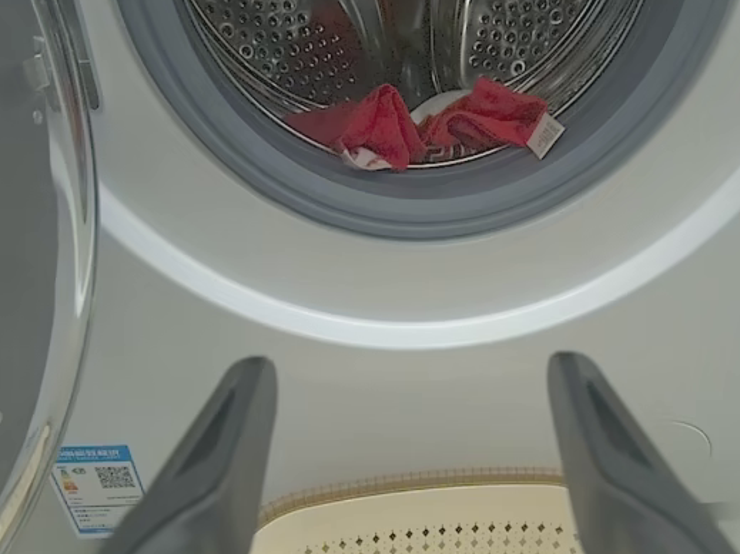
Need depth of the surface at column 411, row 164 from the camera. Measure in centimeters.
45.7
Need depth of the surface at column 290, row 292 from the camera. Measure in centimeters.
45.4
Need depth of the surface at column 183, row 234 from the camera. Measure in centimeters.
42.9
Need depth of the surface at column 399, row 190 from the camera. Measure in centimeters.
43.0
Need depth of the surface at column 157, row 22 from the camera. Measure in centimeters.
35.6
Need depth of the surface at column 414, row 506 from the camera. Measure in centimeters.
46.9
